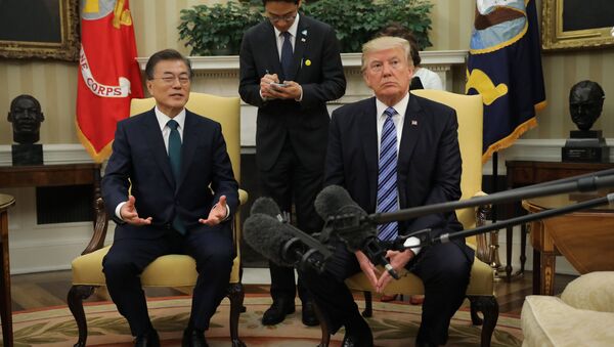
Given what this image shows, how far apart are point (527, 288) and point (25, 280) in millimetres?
3589

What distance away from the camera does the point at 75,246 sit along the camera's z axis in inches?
215

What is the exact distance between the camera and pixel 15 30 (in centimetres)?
512

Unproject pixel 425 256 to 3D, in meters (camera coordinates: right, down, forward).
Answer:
(0.47, 0.33, 2.62)

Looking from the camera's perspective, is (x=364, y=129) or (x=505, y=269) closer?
(x=364, y=129)

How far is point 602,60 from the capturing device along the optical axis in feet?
15.4

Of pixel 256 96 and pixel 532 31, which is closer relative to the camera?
pixel 256 96

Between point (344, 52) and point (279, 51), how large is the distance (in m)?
1.69

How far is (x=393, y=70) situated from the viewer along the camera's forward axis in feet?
9.16

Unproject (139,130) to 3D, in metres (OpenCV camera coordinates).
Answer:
(-0.79, -0.20, 3.14)

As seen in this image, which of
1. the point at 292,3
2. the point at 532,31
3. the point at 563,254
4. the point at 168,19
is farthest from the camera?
the point at 168,19

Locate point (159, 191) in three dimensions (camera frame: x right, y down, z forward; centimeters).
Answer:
(-68, 9, 306)

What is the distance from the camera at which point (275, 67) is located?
138 inches

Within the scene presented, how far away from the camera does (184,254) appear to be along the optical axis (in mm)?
3029

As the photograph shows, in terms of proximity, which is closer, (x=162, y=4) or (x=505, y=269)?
(x=505, y=269)

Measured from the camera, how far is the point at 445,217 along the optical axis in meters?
2.75

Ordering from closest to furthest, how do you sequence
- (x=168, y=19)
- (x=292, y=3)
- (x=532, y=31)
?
(x=292, y=3)
(x=532, y=31)
(x=168, y=19)

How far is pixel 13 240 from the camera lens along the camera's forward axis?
5.25 m

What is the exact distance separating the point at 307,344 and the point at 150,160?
3.74ft

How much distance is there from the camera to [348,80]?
515cm

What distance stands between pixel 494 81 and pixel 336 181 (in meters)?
2.24

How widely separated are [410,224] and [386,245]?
5.84 feet

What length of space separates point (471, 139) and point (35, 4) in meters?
3.68
